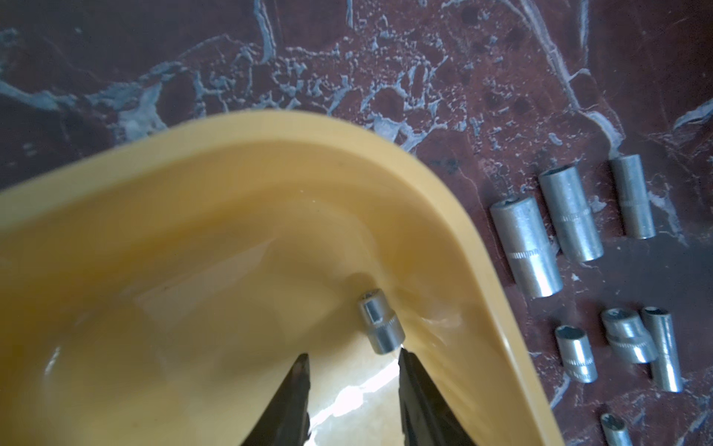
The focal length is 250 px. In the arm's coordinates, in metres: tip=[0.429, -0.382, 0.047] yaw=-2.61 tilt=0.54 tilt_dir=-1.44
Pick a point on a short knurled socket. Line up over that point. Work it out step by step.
Short knurled socket: pixel (573, 339)
Where the gripper would land: (346, 341)
Offset right in the image ~ 0.123 m
Offset up in the image ~ -0.008 m
Image right, in the arm's axes = (cos(yaw), sin(yaw)) = (cos(-2.61), sin(-2.61)) = (-0.862, -0.507)
Image up, in the arm's axes = (-sin(yaw), cos(yaw)) = (0.507, -0.862)
Move = offset right * image right + offset up * image up = 0.123 * (-0.862, -0.507) + (-0.008) * (0.507, -0.862) = (-0.110, -0.055) m
Goal = tip + move = (0.429, -0.382) + (-0.110, -0.055) = (0.319, -0.437) m
Distance to move = sqrt((-0.110)**2 + (-0.055)**2) = 0.123 m
Lined up before moving (within 0.02 m)? 0.123 >= 0.02, so no
